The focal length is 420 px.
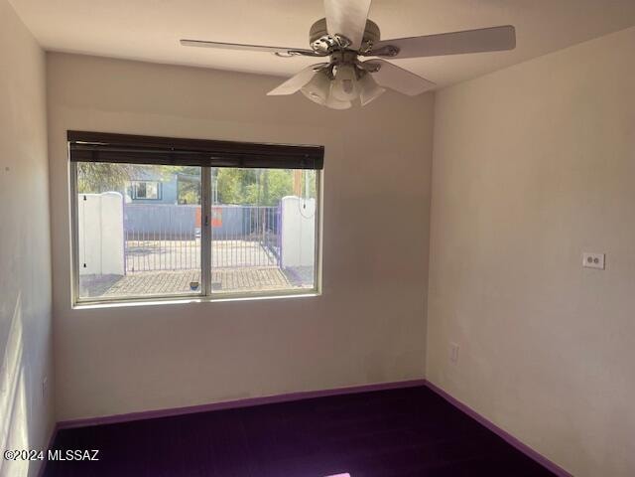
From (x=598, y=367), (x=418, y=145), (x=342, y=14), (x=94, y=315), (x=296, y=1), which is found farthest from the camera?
(x=418, y=145)

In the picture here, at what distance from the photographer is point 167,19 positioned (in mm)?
2062

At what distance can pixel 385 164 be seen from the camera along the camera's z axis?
11.0 ft

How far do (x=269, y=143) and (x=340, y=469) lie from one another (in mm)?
2188

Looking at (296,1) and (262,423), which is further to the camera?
(262,423)

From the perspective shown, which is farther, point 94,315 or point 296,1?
point 94,315

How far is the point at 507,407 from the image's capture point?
109 inches

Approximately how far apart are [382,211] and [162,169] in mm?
1687

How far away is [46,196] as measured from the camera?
2.55 metres

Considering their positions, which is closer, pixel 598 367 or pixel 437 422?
pixel 598 367

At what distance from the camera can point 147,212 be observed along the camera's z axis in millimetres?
2951

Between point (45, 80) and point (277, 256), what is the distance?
188 cm

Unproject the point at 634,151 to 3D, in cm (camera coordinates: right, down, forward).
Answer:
(154, -42, 204)

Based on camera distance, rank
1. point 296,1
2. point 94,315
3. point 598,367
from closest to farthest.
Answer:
point 296,1
point 598,367
point 94,315

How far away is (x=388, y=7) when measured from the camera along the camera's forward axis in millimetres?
1901

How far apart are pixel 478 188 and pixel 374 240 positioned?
34.4 inches

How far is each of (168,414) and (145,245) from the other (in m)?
1.20

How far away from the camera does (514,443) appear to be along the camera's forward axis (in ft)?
8.86

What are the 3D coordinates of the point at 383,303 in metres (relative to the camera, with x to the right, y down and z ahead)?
(0.54, 0.53, 3.45)

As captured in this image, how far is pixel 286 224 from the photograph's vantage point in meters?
3.28

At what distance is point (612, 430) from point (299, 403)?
1982 millimetres

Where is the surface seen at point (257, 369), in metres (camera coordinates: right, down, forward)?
(-0.45, 0.98, 3.17)

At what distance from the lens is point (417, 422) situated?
2986 mm
